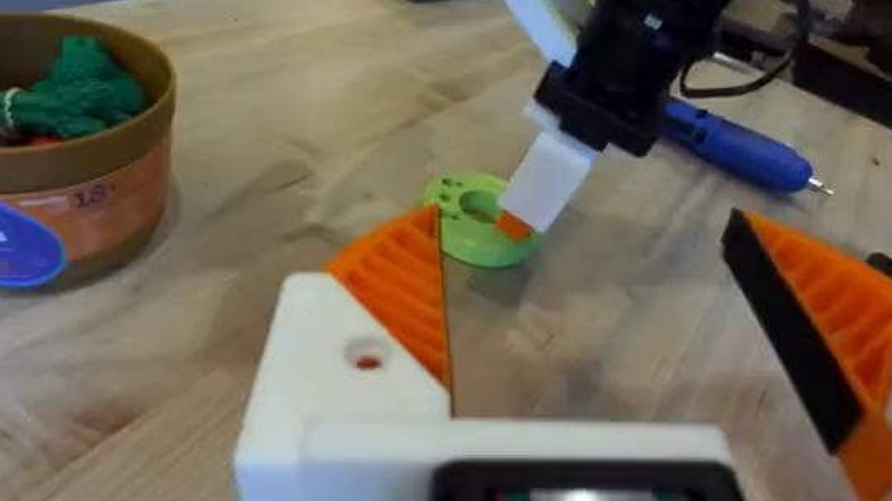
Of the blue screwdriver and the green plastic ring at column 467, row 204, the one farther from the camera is the blue screwdriver.
